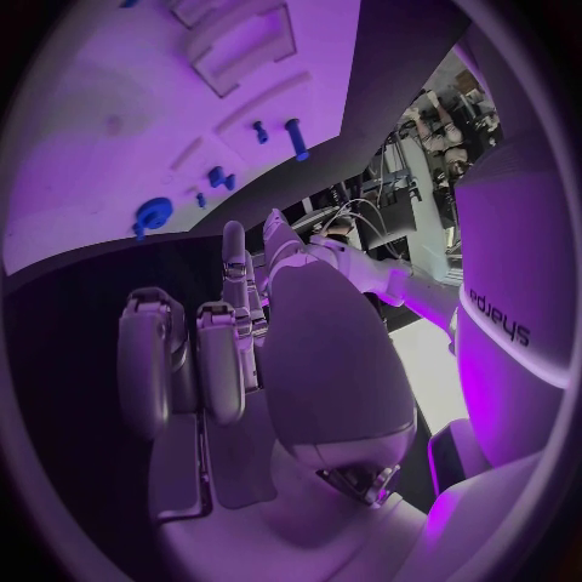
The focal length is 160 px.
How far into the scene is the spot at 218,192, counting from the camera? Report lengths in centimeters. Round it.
28cm.
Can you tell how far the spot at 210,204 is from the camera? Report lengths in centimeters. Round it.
31cm.
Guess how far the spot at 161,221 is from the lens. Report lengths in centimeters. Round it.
21cm.
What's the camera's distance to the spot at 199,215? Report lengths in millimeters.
326mm.
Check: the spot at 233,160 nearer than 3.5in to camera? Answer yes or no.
No.
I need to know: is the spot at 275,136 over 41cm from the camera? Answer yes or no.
No.
